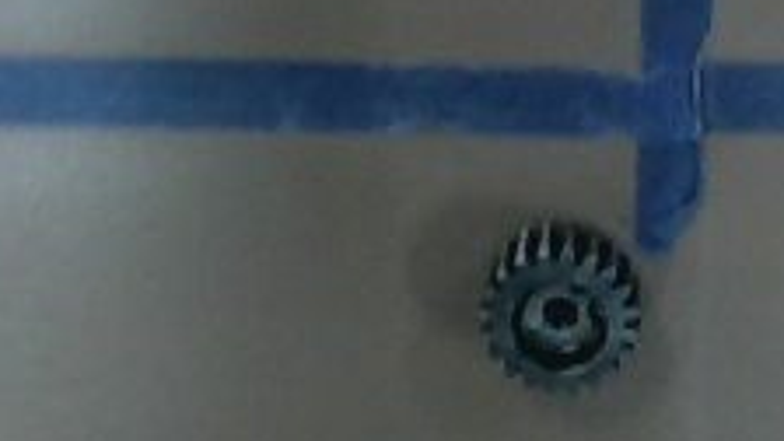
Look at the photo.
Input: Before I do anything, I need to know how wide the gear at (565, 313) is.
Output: 2.1 cm.
